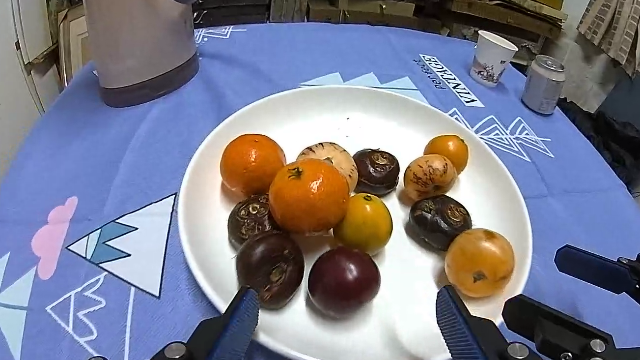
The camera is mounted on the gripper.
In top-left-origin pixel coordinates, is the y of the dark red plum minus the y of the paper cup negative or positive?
Positive
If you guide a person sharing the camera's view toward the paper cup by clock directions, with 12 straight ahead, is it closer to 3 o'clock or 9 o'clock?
3 o'clock
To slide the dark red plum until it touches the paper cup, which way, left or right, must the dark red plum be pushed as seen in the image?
Right
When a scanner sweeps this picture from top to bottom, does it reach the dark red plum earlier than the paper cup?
No
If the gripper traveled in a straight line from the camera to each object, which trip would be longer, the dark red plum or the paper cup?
The paper cup
